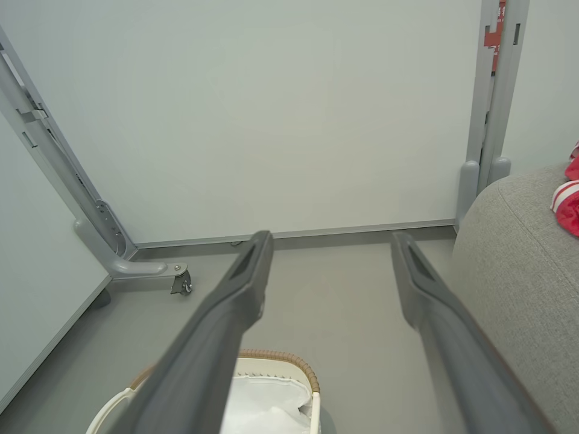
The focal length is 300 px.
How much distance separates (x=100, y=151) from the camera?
0.814 metres

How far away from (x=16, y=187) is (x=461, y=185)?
984 mm

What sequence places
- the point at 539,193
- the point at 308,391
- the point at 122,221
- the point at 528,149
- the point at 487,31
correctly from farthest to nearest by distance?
the point at 122,221 → the point at 528,149 → the point at 487,31 → the point at 308,391 → the point at 539,193

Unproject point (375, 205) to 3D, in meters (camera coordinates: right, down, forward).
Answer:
(0.224, -0.031, 0.749)

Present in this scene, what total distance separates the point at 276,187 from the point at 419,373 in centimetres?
53.4

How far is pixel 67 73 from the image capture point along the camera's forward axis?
2.335 ft

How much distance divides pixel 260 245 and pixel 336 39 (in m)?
0.602

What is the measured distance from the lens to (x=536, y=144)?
0.596 metres

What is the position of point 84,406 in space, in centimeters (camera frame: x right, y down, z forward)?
(-43.5, 40.1, 61.7)

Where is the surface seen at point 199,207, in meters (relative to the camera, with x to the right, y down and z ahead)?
(-0.246, -0.027, 0.850)

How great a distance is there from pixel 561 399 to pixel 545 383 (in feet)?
0.061

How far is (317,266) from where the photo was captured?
81.9 cm

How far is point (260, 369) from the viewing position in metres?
0.465

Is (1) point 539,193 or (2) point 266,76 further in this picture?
(2) point 266,76

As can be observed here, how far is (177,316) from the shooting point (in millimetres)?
780

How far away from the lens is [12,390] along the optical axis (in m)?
0.585

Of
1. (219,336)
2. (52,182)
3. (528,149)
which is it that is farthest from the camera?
(52,182)

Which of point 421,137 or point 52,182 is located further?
point 52,182

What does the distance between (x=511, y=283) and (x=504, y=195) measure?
13.5 centimetres

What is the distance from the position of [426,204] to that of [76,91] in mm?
879

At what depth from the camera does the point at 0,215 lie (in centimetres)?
62.1

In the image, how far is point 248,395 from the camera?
0.475 m

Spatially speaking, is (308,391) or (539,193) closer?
(539,193)
